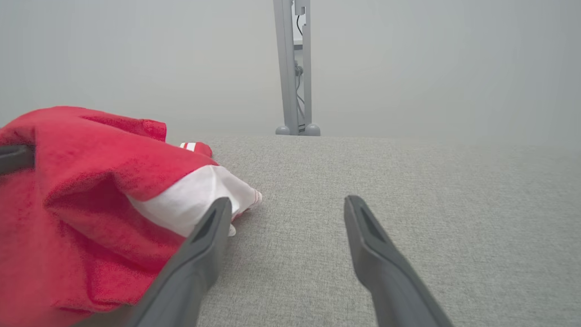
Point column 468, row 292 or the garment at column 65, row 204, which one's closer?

the garment at column 65, row 204

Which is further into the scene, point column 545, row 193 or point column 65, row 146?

point column 545, row 193

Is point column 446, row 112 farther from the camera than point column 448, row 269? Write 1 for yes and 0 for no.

1

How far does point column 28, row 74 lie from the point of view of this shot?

about 707 mm

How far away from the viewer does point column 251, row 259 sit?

about 211 mm

